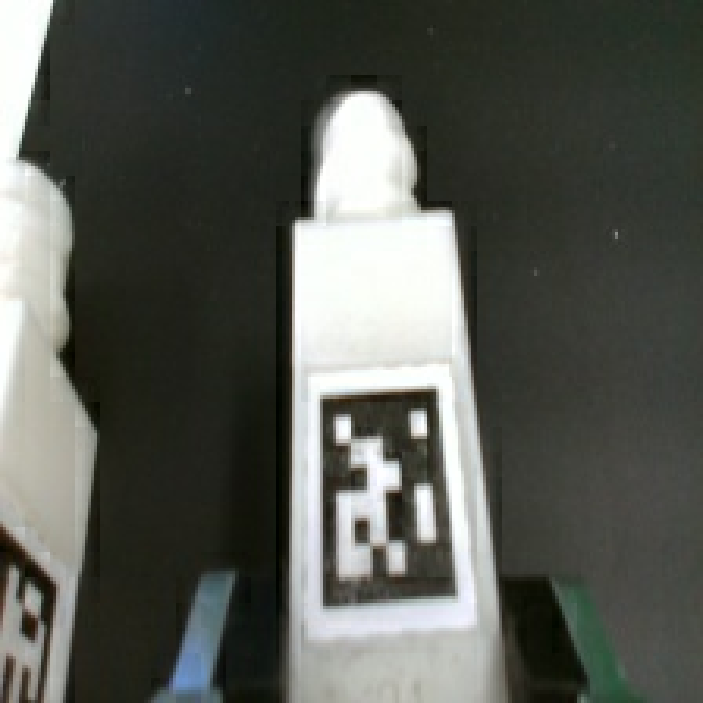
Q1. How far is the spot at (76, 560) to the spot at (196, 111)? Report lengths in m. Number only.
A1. 0.069

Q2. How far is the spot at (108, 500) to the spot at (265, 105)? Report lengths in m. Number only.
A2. 0.067

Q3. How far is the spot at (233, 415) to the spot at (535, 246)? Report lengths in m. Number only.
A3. 0.073

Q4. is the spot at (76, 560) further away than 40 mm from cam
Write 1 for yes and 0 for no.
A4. 1

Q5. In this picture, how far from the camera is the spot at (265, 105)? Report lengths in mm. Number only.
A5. 130

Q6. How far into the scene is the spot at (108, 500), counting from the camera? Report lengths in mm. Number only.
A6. 98

